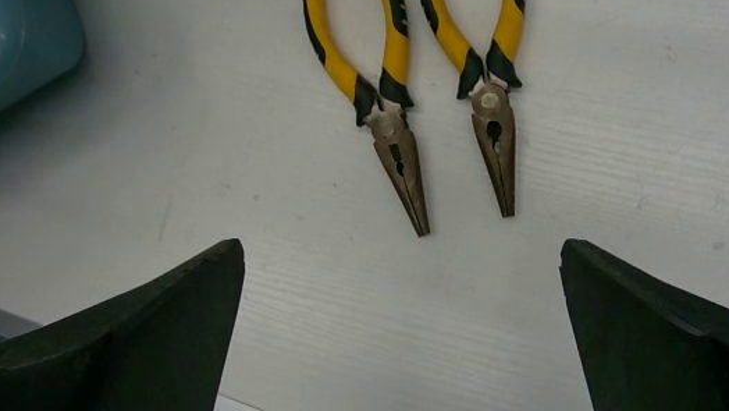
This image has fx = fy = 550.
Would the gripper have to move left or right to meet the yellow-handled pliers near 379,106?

Left.

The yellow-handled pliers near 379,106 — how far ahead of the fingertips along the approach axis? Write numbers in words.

Fourteen centimetres.

